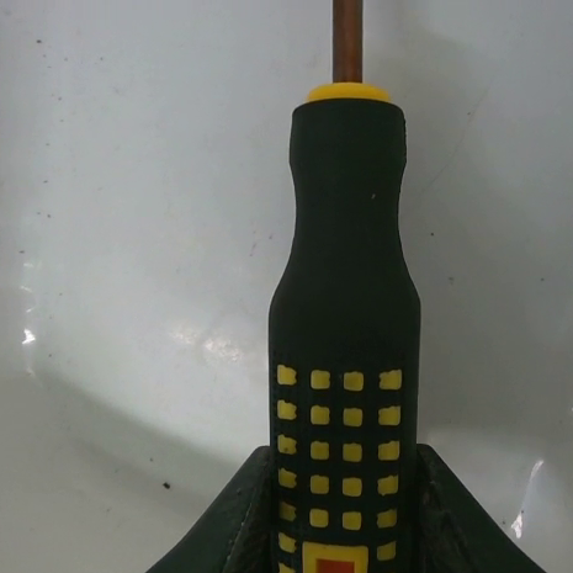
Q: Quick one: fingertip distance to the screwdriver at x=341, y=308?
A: 42 mm
